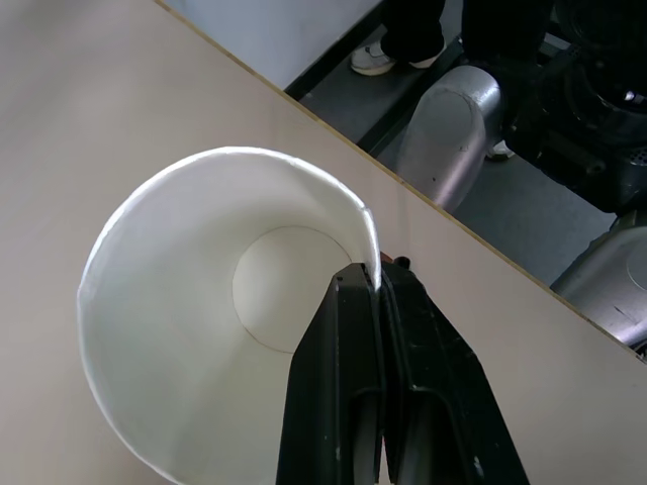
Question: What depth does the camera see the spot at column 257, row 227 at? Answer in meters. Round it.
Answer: 0.14 meters.

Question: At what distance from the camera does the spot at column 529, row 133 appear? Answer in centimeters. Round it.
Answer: 38 centimeters.

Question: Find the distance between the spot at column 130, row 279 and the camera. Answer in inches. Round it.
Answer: 4 inches.

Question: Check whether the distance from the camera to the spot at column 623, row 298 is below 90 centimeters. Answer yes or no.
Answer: Yes.

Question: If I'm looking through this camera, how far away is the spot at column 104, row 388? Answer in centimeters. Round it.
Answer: 8 centimeters.

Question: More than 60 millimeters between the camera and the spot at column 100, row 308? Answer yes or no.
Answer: Yes.

